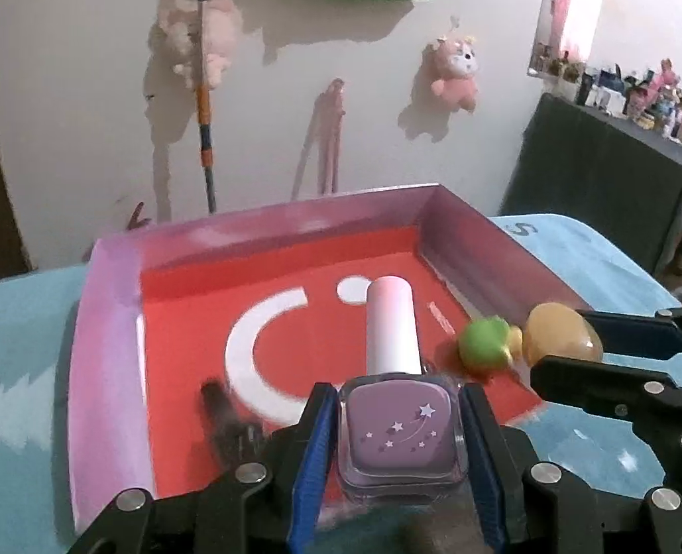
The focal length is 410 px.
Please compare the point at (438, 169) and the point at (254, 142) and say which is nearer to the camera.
the point at (254, 142)
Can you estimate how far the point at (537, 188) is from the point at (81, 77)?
155.3 cm
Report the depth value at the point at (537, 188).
137.4 cm
